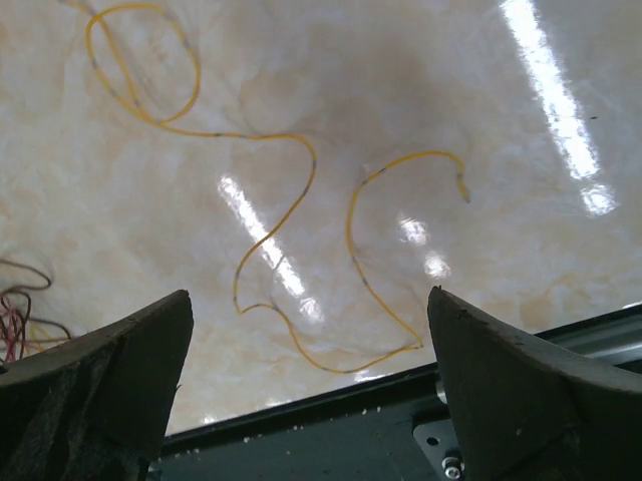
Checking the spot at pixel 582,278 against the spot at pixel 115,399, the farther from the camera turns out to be the spot at pixel 582,278.
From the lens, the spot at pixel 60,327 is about 0.297 meters away.
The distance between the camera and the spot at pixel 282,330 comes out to 0.242 meters.
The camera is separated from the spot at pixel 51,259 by 0.269 meters.
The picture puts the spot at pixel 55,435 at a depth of 0.070 meters.
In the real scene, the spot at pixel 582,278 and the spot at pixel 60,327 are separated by 0.344 meters, point to point.
